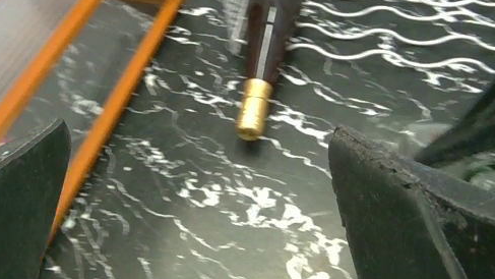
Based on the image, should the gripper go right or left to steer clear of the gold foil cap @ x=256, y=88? left
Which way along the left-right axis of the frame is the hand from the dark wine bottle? left
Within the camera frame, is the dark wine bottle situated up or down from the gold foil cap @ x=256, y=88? up
